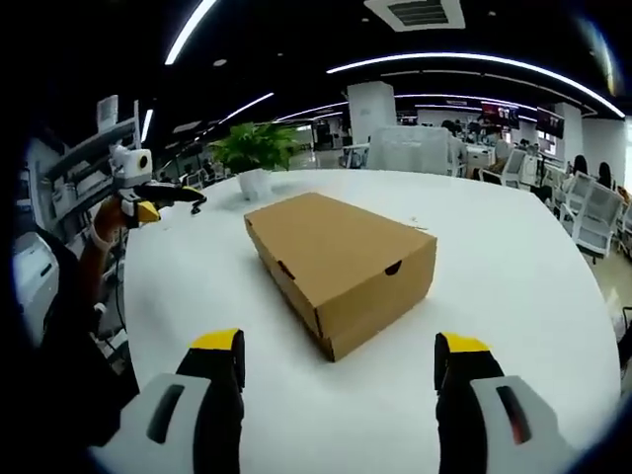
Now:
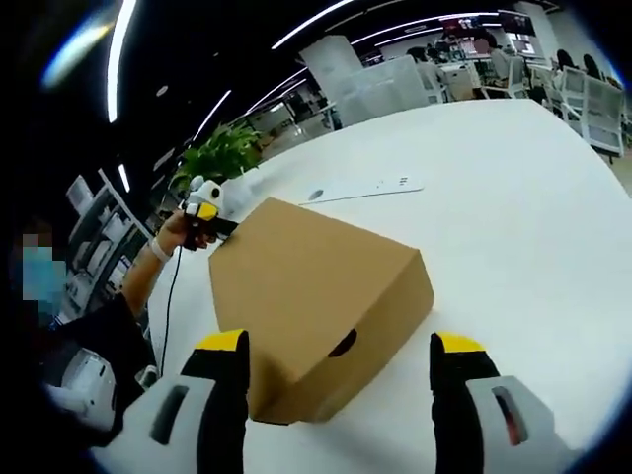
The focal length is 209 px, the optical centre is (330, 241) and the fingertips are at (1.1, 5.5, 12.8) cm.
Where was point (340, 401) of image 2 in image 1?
[344, 347]
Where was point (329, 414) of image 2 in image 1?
[339, 354]
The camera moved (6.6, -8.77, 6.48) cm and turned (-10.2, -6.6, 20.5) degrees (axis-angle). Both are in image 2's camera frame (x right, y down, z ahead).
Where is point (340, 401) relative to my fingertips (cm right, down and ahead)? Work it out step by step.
Match in image 1: (344, 347)
Lens distortion: too large to triangulate
Estimated depth ≈ 13.8 cm
Right of the camera ≈ 0.8 cm
Down from the camera ≈ 13.6 cm
From the fingertips = (right, down, depth) - fingertips = (0.8, 13.6, 13.8) - (1.1, 5.5, 12.8) = (-0.3, 8.1, 1.0) cm
Would the fingertips close on that exact spot? no
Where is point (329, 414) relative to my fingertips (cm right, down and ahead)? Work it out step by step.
Match in image 1: (339, 354)
Lens distortion: too large to triangulate
Estimated depth ≈ 13.8 cm
Right of the camera ≈ -0.1 cm
Down from the camera ≈ 15.5 cm
From the fingertips = (right, down, depth) - fingertips = (-0.1, 15.5, 13.8) - (1.1, 5.5, 12.8) = (-1.2, 10.0, 1.0) cm
Would the fingertips close on that exact spot? no
